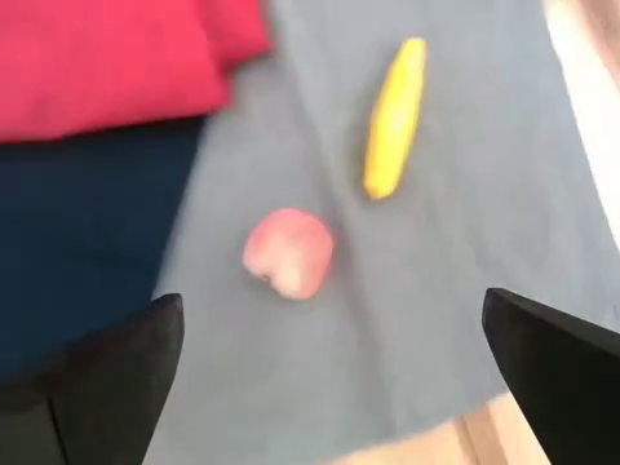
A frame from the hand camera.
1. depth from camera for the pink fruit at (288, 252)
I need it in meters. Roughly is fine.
0.15 meters
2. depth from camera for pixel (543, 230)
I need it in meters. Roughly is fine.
0.19 meters
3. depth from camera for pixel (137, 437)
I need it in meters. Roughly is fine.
0.08 meters
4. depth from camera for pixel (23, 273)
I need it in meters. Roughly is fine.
0.15 meters
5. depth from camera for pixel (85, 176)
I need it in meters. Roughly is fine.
0.16 meters
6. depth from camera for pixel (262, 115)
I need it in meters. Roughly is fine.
0.17 meters
